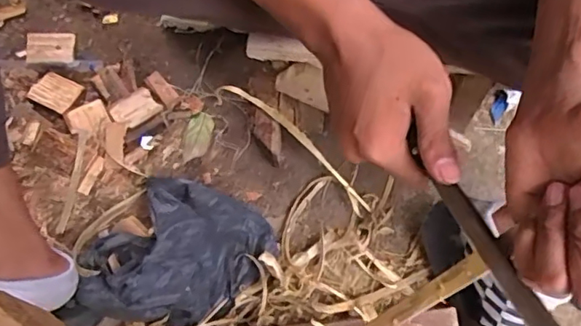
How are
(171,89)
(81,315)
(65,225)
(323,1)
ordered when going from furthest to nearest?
(171,89) > (65,225) > (81,315) > (323,1)

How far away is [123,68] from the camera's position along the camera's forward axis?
871 millimetres

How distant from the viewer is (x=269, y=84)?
2.519 ft

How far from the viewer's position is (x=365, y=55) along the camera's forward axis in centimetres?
36.5

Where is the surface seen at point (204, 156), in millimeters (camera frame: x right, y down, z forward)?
(-121, -9, 790)

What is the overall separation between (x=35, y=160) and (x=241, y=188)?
0.929 feet

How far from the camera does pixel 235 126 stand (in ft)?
2.664

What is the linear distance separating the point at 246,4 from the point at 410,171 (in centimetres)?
23.2

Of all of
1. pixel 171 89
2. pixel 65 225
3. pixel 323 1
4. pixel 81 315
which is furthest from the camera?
pixel 171 89

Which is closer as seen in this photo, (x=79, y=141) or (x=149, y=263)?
(x=149, y=263)

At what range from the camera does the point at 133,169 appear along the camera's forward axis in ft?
2.555

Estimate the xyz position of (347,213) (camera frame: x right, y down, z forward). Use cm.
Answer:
(7.7, 6.8, 75.8)

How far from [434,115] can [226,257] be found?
398 mm

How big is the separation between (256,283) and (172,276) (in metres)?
0.104

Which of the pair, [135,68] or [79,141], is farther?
[135,68]

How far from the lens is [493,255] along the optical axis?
319 mm

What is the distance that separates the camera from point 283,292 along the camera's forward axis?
0.675 m

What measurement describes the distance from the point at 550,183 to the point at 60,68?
2.502 feet

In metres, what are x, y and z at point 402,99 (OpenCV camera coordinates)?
(0.071, -0.040, 0.355)

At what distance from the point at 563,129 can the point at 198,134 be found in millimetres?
596

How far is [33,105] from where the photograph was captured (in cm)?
83.1

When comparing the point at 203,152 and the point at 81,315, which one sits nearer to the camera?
the point at 81,315

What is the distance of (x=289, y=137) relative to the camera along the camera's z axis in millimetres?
789
